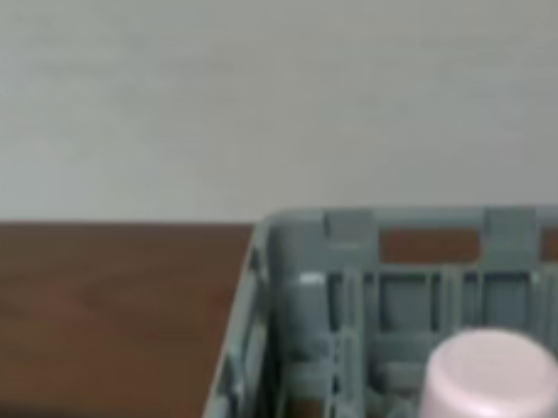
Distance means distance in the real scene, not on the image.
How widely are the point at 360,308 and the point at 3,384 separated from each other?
232 millimetres

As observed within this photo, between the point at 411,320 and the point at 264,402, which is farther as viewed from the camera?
the point at 411,320

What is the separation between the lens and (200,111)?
64.3 cm

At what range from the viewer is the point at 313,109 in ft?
2.056

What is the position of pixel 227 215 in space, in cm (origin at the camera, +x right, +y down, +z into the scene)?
(-4.3, 0.4, 68.3)

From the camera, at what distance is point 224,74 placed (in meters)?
0.625

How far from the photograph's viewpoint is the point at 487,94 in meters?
0.600

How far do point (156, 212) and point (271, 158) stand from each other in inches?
4.55

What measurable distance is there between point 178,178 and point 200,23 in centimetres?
13.6

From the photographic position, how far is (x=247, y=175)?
66.3cm

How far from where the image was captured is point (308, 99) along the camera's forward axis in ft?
2.044

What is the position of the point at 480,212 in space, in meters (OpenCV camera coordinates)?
(0.120, 0.002, 0.471)

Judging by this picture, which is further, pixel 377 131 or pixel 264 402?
pixel 377 131

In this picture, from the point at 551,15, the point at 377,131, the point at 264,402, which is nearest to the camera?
the point at 264,402

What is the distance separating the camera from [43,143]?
2.226 feet

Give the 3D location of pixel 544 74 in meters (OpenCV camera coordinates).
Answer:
(0.200, -0.101, 0.586)

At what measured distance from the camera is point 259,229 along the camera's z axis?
1.548 ft

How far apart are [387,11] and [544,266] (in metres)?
0.224

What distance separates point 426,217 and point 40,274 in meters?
0.322

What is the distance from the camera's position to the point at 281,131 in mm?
639

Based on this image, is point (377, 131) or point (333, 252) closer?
point (333, 252)

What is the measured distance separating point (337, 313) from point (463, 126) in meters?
0.200

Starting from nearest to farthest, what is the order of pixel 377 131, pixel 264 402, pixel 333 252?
pixel 264 402 → pixel 333 252 → pixel 377 131
